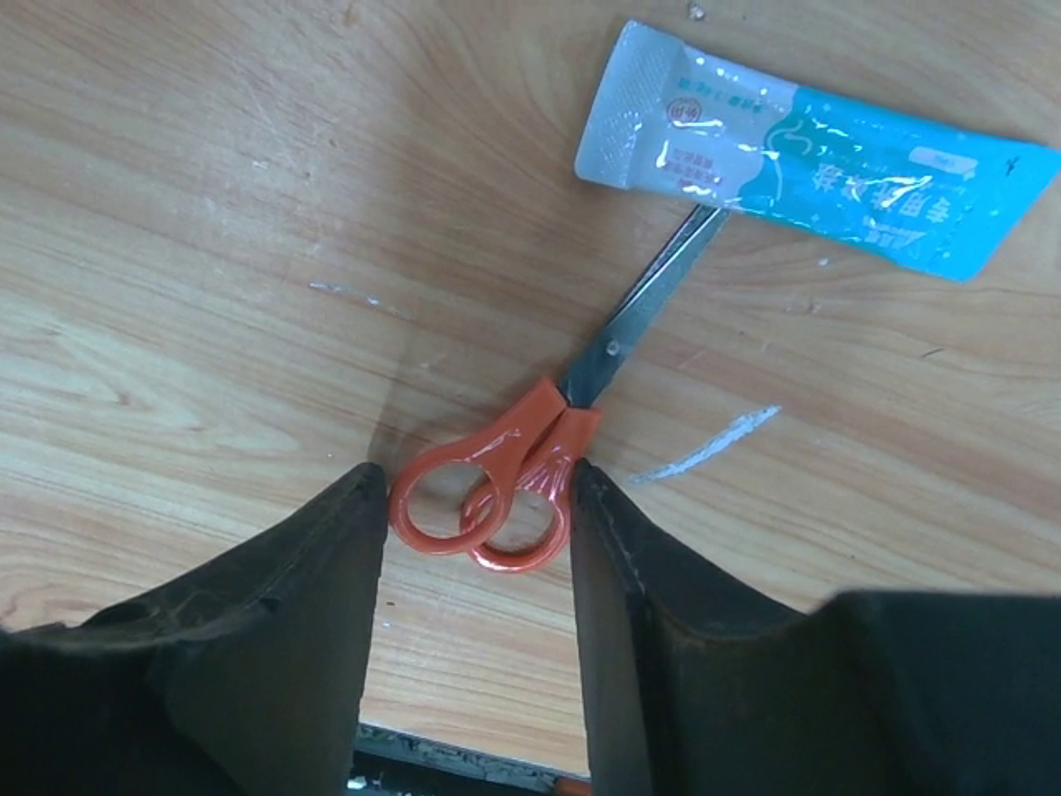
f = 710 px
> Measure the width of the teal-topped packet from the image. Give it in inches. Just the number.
0.8
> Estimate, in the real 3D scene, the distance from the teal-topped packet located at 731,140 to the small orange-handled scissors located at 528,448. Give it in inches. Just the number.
2.7
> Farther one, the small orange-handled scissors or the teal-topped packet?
small orange-handled scissors
